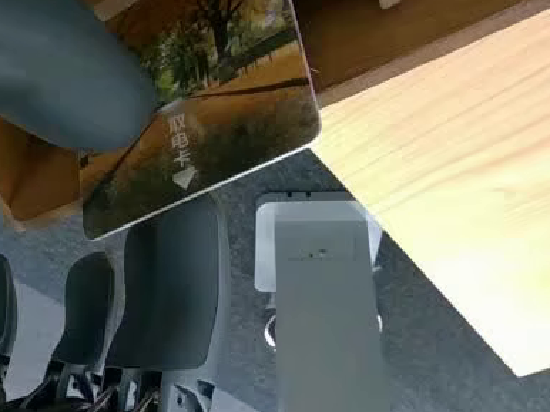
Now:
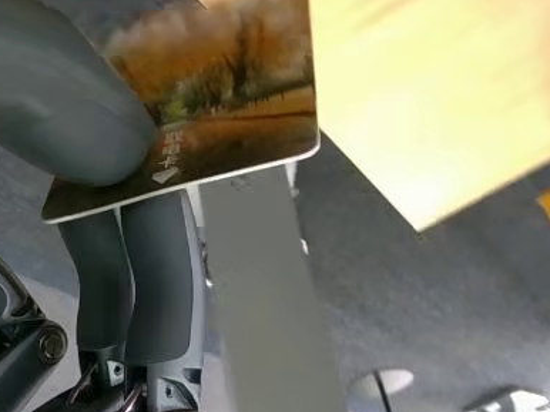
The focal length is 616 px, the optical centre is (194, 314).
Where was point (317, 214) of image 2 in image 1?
[396, 292]
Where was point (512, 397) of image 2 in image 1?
out of view
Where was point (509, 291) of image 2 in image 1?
out of view
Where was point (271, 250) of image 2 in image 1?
[344, 331]
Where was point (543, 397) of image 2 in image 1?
out of view
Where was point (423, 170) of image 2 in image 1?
[533, 318]
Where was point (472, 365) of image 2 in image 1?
out of view
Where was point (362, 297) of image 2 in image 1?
[436, 380]
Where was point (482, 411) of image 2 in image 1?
out of view
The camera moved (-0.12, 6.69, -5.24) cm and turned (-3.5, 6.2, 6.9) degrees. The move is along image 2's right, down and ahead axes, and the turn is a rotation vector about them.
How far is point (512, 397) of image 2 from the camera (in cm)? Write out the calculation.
In image 1: out of view, so can't triangulate
Depth by eye ≈ 312.7 cm
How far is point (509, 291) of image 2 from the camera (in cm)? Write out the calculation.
In image 1: out of view, so can't triangulate
Depth by eye ≈ 228.5 cm
